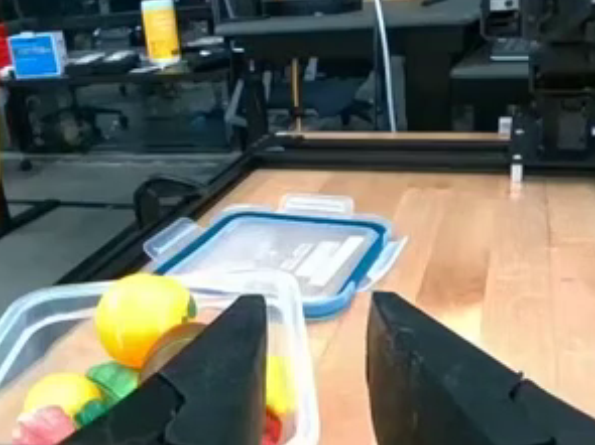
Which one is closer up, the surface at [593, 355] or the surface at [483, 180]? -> The surface at [593, 355]
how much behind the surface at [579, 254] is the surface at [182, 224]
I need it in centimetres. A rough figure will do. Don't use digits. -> Eight centimetres
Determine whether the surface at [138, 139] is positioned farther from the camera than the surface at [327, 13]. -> Yep
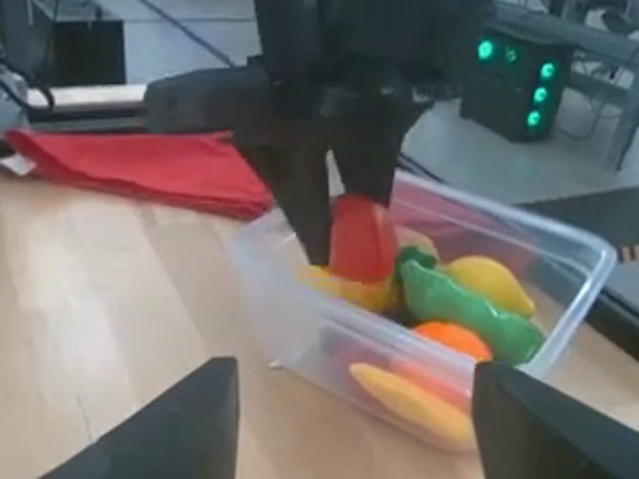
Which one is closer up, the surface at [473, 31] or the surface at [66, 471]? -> The surface at [66, 471]
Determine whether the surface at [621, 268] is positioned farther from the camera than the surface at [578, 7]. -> Nope
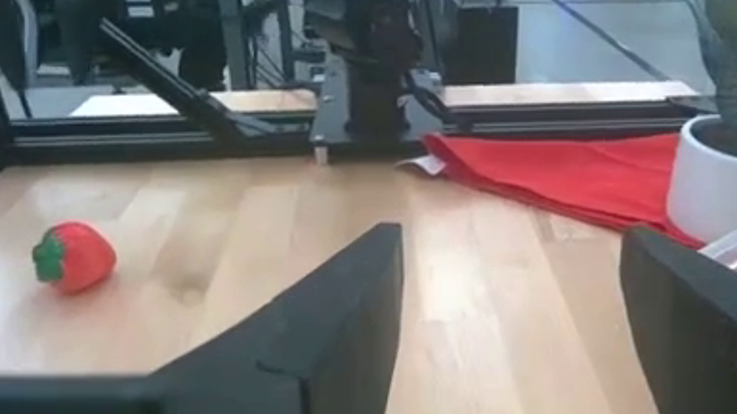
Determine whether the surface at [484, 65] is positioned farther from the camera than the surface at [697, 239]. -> Yep
